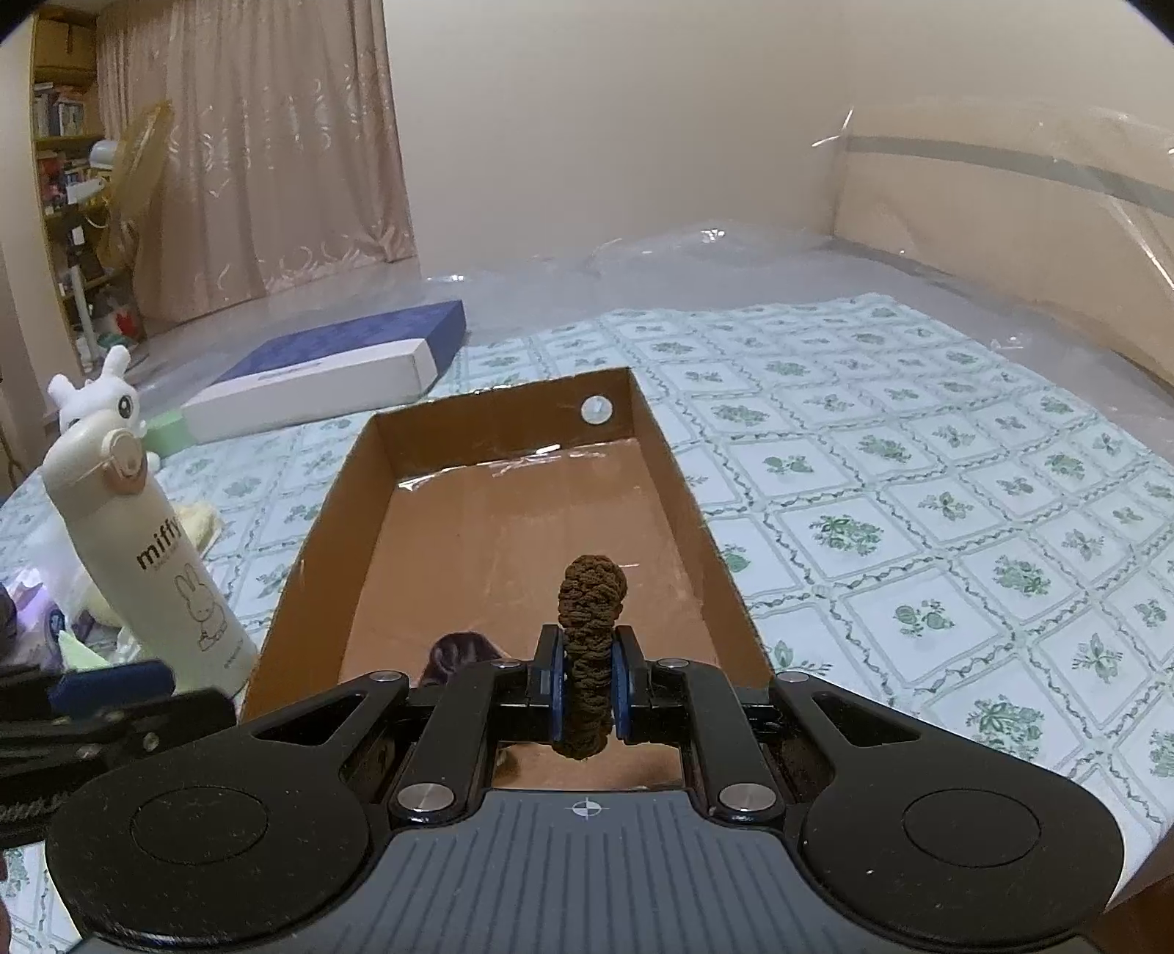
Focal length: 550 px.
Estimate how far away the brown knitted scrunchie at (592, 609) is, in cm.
13.1
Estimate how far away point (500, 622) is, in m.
0.300
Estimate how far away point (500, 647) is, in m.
0.285
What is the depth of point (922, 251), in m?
1.048
